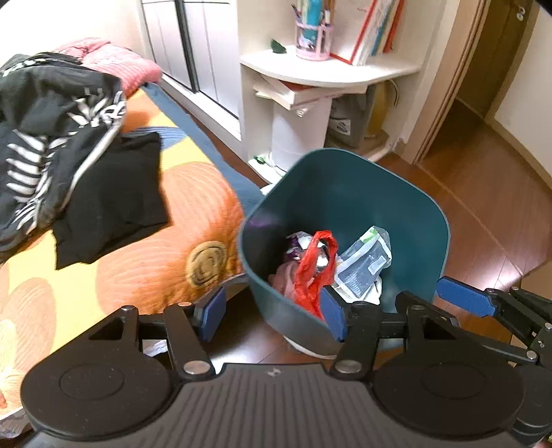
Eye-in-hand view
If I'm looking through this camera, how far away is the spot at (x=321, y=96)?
The camera is 0.585 meters from the spot at (x=321, y=96).

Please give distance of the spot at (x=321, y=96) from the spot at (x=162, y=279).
Approximately 0.554 meters.

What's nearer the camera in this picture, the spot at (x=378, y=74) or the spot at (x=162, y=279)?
The spot at (x=162, y=279) sits closer.

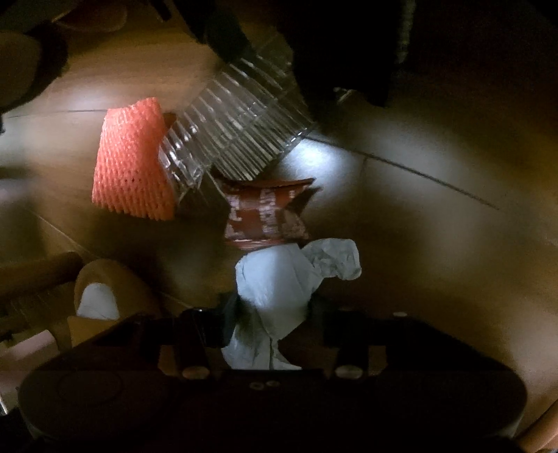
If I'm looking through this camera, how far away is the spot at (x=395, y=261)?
The camera is 0.159 meters from the spot at (x=395, y=261).

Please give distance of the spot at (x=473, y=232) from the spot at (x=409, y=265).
Approximately 0.054 meters.

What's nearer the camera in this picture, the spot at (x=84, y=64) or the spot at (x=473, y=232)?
The spot at (x=473, y=232) sits closer.

